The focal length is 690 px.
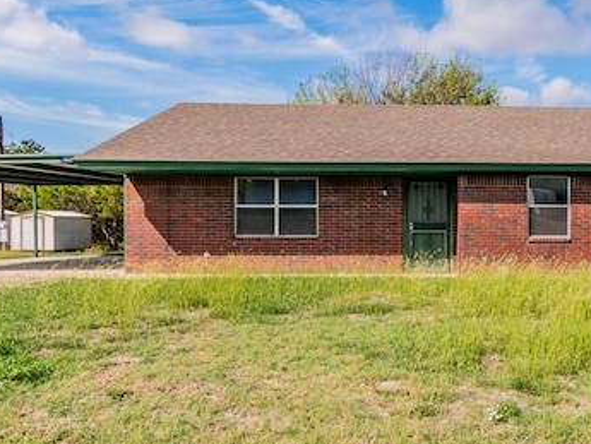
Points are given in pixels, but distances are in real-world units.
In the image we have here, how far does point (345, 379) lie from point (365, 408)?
2.60ft

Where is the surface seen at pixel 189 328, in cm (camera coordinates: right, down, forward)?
(-128, 129, 838)

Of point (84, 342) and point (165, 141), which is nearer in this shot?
point (84, 342)

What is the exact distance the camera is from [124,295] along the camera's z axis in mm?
10103

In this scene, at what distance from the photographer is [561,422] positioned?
475 centimetres

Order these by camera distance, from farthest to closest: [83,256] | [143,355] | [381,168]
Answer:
[83,256], [381,168], [143,355]

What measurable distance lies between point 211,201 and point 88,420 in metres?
11.6

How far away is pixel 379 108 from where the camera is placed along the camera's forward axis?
20.3m

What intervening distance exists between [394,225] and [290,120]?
4.71m

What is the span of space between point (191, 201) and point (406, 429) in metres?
12.3

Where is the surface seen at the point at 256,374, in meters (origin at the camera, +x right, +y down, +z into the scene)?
(-0.35, 1.36, 6.12)

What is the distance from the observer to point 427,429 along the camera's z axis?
4.70 meters

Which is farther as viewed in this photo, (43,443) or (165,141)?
(165,141)

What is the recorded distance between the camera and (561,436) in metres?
4.51

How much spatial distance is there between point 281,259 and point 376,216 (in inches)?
96.6

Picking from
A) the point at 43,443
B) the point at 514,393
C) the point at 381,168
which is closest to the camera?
the point at 43,443

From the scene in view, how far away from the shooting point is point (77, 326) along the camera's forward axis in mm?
8342

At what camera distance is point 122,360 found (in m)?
6.67

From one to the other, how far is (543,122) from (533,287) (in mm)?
9730

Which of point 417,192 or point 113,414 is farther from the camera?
point 417,192

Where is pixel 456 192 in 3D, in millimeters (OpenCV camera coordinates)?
(3875, -699, 16340)

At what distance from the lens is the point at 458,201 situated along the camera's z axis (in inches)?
629

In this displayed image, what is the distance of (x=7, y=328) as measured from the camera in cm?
814
